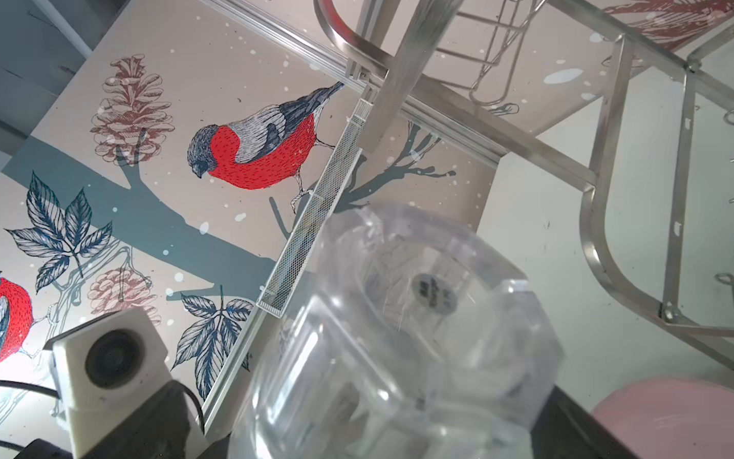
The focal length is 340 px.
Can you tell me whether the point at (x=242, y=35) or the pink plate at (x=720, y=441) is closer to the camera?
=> That's the pink plate at (x=720, y=441).
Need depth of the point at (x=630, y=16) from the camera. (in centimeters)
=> Approximately 48.1 centimeters.
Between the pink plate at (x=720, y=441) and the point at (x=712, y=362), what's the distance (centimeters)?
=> Just about 7.0 centimeters.
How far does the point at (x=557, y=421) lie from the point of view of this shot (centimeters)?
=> Maybe 8.5 centimeters.
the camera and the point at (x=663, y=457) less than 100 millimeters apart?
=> No.
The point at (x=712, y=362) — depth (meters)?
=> About 0.292 meters from the camera.
